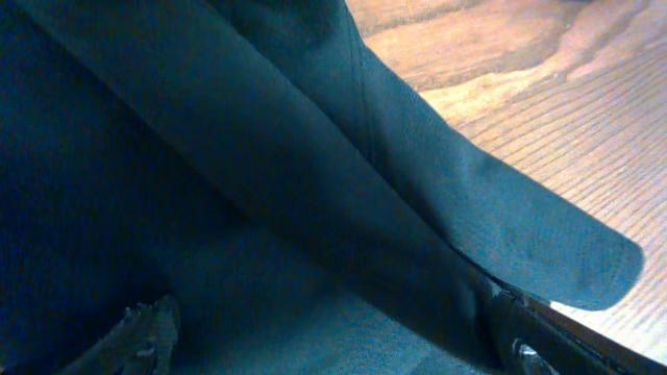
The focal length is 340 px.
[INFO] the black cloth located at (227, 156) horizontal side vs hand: left
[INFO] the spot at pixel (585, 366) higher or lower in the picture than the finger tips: lower
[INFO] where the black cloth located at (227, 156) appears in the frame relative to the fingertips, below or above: above
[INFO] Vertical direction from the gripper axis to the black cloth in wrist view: up
